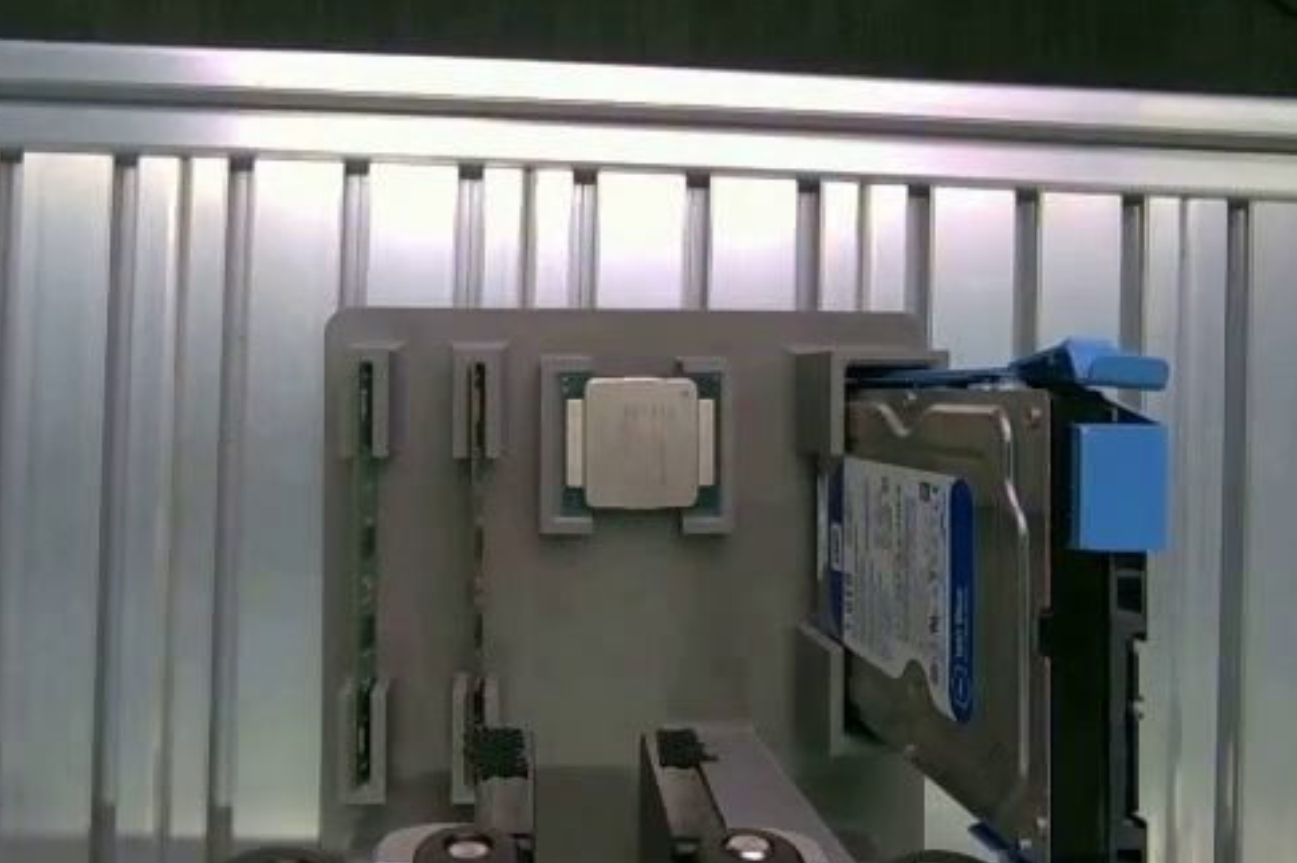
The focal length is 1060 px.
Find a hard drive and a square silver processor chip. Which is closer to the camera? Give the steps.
Hard drive: at (987, 636), depth ≈ 23.8 cm
Square silver processor chip: at (641, 422), depth ≈ 34.8 cm
Depths: 23.8 < 34.8
Answer: hard drive
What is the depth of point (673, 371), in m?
0.360
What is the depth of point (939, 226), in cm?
37.7
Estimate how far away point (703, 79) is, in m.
0.375
